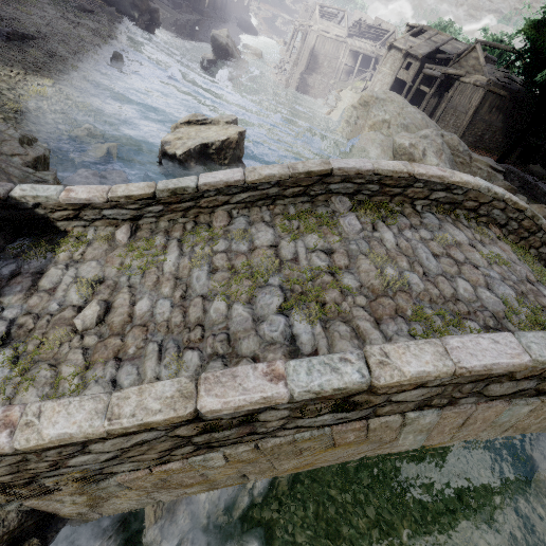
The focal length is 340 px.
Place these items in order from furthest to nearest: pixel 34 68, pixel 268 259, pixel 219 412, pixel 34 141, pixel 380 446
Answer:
pixel 34 68 > pixel 34 141 > pixel 268 259 > pixel 380 446 > pixel 219 412

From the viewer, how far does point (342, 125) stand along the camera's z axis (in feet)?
105

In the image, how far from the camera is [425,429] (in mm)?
3534

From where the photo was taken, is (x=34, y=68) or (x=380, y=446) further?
(x=34, y=68)

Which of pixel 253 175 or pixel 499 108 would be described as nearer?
pixel 253 175

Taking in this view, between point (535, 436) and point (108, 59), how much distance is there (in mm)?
25406

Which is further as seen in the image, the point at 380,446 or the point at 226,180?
the point at 226,180

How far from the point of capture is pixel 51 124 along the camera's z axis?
1196 centimetres

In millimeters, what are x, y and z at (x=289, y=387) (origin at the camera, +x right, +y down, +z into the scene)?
(143, 935, 2780)

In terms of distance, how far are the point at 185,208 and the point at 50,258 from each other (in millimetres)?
2110

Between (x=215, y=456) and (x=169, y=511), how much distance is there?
1.87 meters

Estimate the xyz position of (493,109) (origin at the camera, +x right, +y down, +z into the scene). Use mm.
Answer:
(20781, -15383, 30078)

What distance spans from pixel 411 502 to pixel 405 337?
4.79 metres

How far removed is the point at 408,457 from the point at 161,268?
6466mm

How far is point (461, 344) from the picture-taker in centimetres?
291

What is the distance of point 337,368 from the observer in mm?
2831

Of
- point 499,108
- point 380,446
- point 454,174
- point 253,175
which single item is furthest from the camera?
point 499,108

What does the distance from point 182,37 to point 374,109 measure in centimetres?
2714

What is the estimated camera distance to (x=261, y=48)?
67.0 metres

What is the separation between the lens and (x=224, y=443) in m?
3.34

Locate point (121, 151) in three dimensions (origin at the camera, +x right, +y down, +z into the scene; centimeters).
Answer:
(-568, -459, 1316)

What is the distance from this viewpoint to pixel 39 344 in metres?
4.22

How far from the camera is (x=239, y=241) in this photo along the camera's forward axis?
17.2ft
